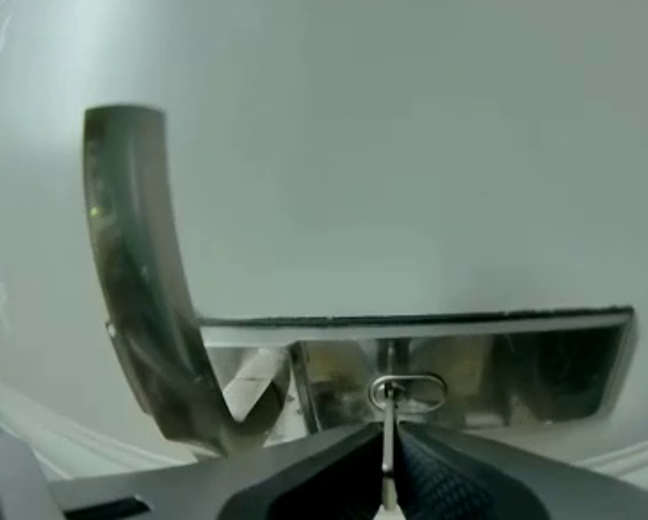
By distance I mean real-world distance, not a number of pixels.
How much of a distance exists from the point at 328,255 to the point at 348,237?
0.012m

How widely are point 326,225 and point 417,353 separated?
0.069m

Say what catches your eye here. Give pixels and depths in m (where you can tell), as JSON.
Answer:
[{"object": "keyhole", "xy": [417, 392], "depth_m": 0.116}, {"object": "key", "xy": [388, 415]}]

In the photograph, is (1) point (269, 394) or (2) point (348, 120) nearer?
(2) point (348, 120)

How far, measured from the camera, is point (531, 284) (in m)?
0.098

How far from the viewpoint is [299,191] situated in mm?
119

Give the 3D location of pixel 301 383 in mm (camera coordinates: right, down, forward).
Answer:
(-13, 63, 133)

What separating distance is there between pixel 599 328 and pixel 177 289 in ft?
0.587

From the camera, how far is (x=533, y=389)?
98 mm

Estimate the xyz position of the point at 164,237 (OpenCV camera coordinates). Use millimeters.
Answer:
(-47, -7, 78)

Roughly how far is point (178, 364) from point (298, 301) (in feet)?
0.203

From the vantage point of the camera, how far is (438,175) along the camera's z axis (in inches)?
4.04

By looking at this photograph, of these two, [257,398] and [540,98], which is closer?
[540,98]

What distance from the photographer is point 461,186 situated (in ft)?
0.330

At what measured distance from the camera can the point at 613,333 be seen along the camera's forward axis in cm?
8.3

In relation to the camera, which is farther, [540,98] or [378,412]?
[378,412]

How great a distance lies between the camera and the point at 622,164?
3.00 inches

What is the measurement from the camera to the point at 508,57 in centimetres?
8.6
